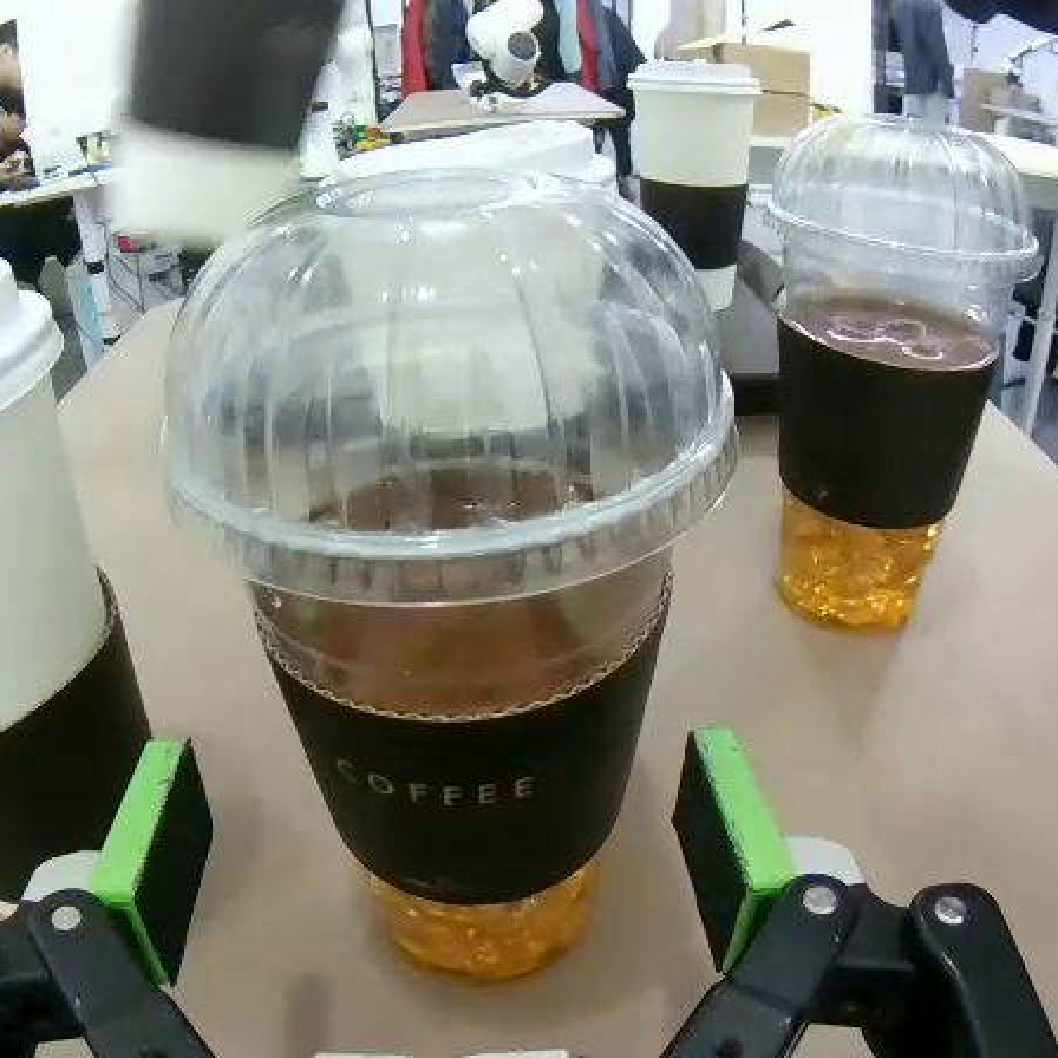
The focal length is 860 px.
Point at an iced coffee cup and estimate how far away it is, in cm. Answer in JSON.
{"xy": [447, 438], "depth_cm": 10.0}
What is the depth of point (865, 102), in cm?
470.9
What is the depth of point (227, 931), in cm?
20.8
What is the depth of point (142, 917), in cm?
9.7
